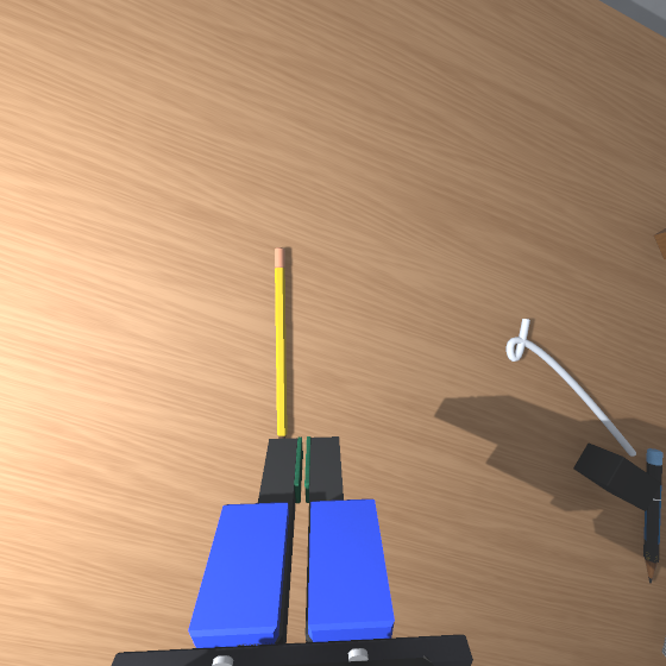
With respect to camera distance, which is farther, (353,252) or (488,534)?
(488,534)

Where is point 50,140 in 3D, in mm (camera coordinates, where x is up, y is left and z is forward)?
(130, 191, 221)

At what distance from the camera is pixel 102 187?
0.226 metres

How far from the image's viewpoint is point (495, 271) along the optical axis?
0.882 ft

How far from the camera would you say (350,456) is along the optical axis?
0.840ft

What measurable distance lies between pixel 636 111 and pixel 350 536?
406mm

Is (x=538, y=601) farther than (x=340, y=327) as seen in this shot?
Yes

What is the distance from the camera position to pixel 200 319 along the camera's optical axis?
238mm

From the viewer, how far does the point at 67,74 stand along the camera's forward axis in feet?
0.725

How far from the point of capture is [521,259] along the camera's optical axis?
0.272 m

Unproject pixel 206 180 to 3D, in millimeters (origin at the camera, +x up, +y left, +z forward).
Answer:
(110, 91, 235)

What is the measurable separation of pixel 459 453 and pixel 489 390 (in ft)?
0.189

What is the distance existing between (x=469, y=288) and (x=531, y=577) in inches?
10.05

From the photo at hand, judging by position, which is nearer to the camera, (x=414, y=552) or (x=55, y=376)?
(x=55, y=376)

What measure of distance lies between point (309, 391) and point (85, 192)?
21.1cm

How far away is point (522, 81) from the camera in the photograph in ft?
0.877

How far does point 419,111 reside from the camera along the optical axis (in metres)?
0.256

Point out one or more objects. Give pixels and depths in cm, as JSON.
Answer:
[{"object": "block", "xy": [617, 476], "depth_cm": 25.4}, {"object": "pencil", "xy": [281, 341], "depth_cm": 23.9}]
